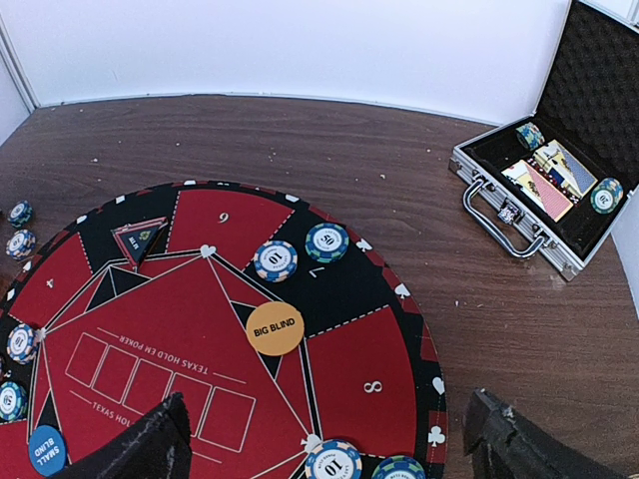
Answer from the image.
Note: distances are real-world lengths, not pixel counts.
How far are the point at (385, 330) and the point at (198, 177) from each other?
about 27.9 cm
how far between the point at (304, 242) and the point at (118, 84)
about 53.5 cm
What's the depth to the point at (481, 106)?
about 47.2 cm
Figure out whether the point at (304, 242) or the point at (233, 116) is nearer the camera.
the point at (304, 242)
Compute the depth of the point at (508, 349) in camera coordinates.
about 26.2 cm
Please report the distance between the lens and the point at (118, 84).
about 53.6 cm
i need the depth for the point at (198, 177)
about 38.8 cm
